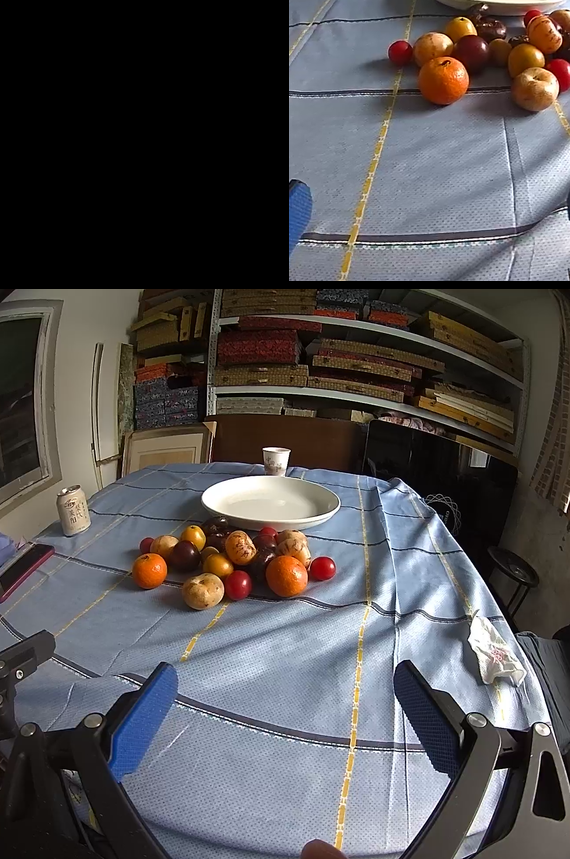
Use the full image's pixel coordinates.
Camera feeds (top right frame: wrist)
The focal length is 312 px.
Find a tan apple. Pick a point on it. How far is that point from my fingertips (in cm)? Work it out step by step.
Where the fingertips would meet: pixel (437, 178), depth ≈ 13.1 cm
Tan apple: pixel (534, 90), depth ≈ 25.9 cm
Ahead = object depth − fingertip depth = 25.9 − 13.1 = 12.8 cm
Right of the fingertips ≈ 8.3 cm
Down from the fingertips ≈ -4.1 cm
Total distance = √(ahead² + right² + down²) = √(12.8² + 8.3² + (-4.1)²) = 15.8 cm
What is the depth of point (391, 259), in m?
0.163
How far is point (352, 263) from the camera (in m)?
0.162
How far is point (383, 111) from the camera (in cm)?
28.3
